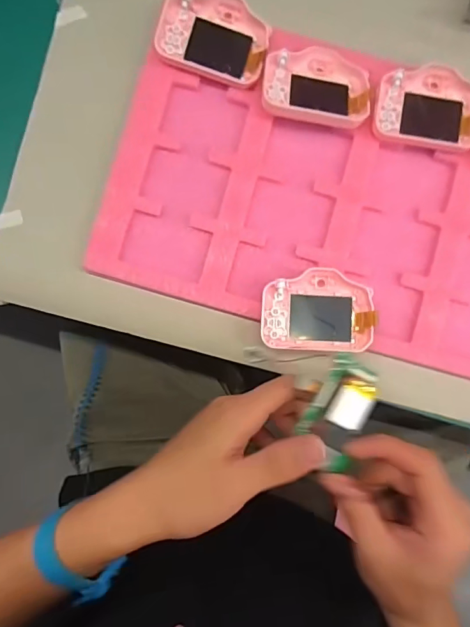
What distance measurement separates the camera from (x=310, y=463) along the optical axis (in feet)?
0.818

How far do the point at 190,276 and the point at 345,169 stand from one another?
15.0cm

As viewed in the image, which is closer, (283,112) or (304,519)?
(283,112)

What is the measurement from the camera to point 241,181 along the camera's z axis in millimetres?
356

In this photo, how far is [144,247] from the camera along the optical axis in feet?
1.145

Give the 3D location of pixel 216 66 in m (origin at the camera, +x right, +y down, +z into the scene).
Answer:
(-0.015, -0.196, 0.360)

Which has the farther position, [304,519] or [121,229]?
[304,519]

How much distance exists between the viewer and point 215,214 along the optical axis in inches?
13.88

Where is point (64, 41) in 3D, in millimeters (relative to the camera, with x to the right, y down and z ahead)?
(-139, -221, 369)

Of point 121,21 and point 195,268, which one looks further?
point 121,21

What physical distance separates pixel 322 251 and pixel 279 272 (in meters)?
0.038

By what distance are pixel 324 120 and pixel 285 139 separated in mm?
33

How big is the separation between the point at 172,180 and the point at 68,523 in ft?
0.849

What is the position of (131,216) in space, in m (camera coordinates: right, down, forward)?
(-0.081, -0.076, 0.351)

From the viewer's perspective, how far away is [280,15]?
1.328 feet

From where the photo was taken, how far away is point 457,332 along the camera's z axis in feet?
1.147

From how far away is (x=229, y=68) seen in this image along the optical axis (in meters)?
0.360

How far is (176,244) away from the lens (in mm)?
351

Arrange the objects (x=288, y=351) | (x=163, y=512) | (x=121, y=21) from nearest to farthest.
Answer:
(x=163, y=512) < (x=288, y=351) < (x=121, y=21)

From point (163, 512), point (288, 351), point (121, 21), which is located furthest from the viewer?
point (121, 21)

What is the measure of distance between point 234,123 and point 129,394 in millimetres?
309

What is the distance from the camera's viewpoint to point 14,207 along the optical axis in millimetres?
361

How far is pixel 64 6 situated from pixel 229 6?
136mm
